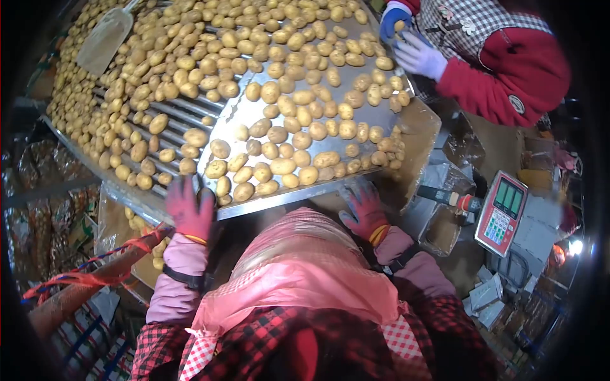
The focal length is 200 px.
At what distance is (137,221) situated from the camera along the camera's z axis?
1.873 ft

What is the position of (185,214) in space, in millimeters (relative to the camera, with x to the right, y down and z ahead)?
(-240, 46, 357)

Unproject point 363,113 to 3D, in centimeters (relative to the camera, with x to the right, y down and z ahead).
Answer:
(18.0, -22.8, 50.4)

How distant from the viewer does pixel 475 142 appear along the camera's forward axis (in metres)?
1.068

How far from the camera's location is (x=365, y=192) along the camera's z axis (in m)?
0.444

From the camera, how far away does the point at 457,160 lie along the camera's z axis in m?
1.119

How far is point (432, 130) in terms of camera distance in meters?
0.595

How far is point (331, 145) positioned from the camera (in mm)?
491

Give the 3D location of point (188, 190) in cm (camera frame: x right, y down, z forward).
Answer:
(-24.3, -0.5, 37.8)

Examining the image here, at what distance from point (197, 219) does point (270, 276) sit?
0.787 feet

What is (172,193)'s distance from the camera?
37.7 cm

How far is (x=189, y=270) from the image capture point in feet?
1.034

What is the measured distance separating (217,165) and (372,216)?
38.3 centimetres

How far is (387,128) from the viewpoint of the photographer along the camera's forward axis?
0.525m

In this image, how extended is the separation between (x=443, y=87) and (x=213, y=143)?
0.564m

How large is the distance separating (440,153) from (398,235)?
988 millimetres
